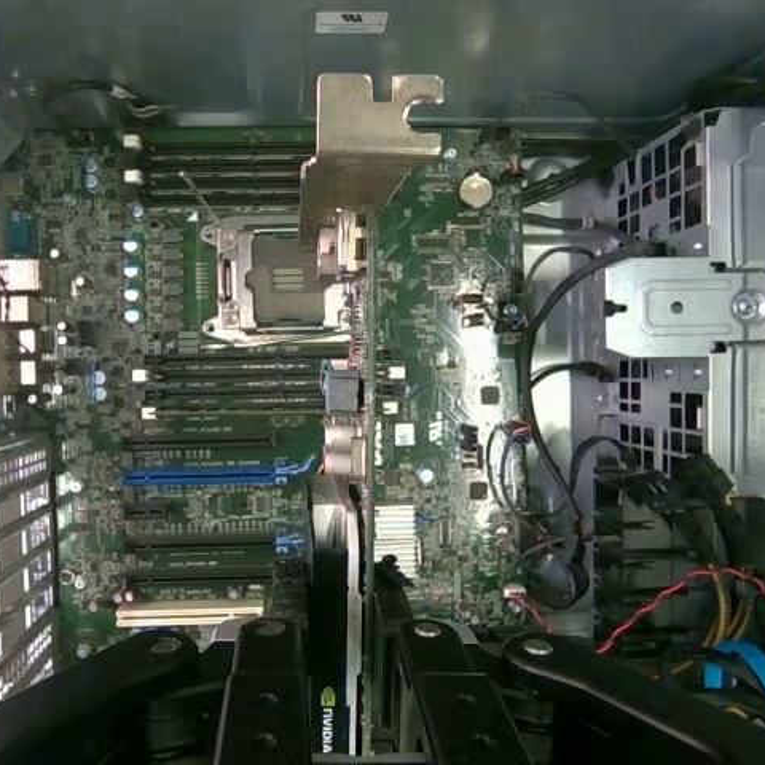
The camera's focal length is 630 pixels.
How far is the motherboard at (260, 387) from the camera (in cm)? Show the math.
Physical span: about 28.6 cm
Opposite edges: (37, 394), (515, 380)
Span in the image = sqrt((515 - 37)^2 + (394 - 380)^2) = 478 px
Distance from the camera = focal length * physical span / span in the image = 630 * 28.6 / 478 = 37.7 cm
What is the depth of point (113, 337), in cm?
37.3
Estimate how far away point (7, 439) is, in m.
0.336
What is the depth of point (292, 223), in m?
0.373
